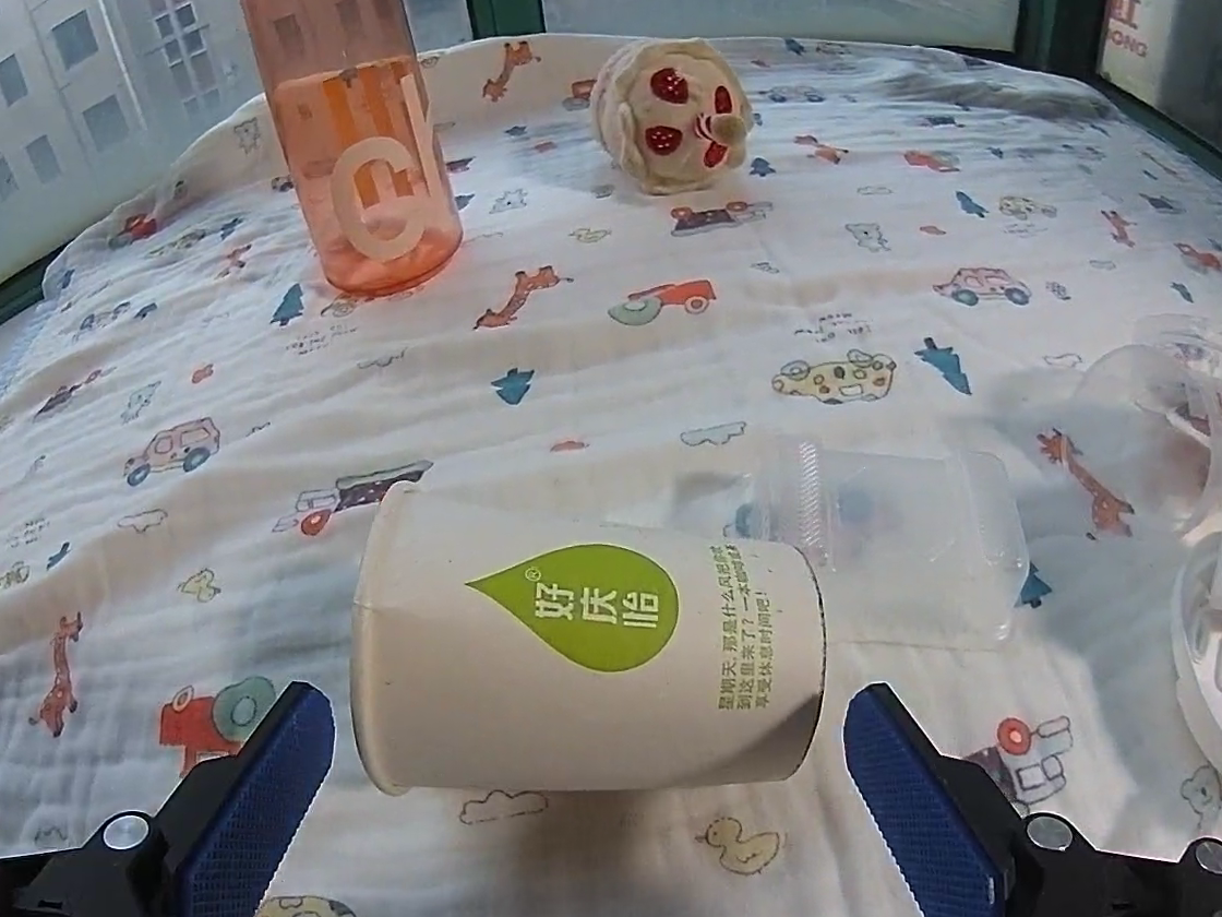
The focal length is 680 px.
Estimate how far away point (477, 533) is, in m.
0.118
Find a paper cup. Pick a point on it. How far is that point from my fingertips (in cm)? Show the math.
Where the fingertips would meet: pixel (589, 680), depth ≈ 13.1 cm
Paper cup: pixel (520, 648), depth ≈ 10.9 cm
Forward = object depth − fingertip depth = 10.9 − 13.1 = -2.2 cm
Right of the fingertips ≈ -1.1 cm
Down from the fingertips ≈ -1.1 cm
Straight-line distance = √(forward² + right² + down²) = √((-2.2)² + (-1.1)² + (-1.1)²) = 2.7 cm
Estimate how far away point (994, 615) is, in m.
0.166
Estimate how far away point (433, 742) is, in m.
0.109
